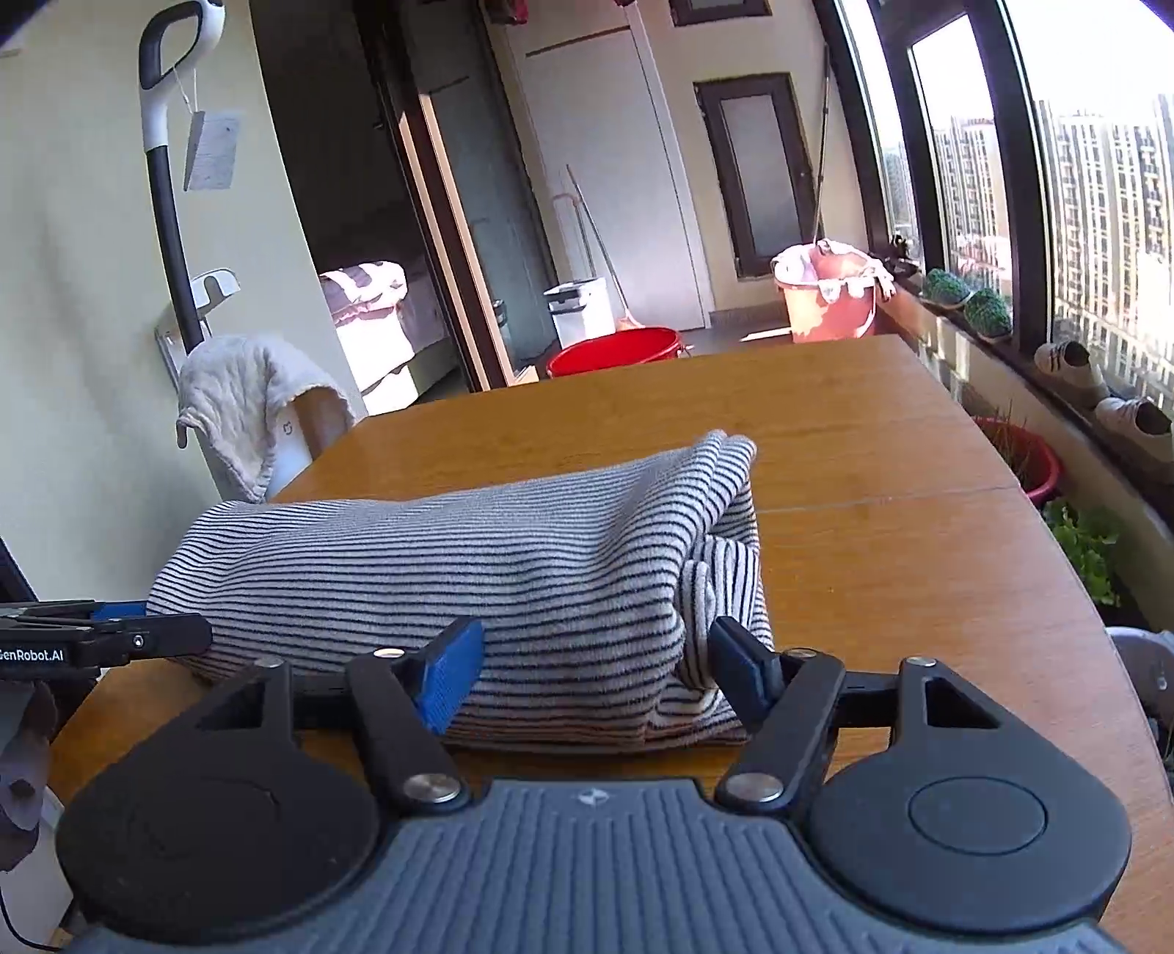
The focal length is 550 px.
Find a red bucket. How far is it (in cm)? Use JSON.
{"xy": [621, 346], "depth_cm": 142.1}
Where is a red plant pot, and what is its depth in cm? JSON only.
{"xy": [1041, 481], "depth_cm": 80.7}
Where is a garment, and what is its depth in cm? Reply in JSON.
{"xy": [596, 581], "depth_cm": 14.5}
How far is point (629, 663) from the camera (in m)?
0.14
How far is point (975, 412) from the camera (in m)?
1.21
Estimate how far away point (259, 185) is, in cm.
74.9
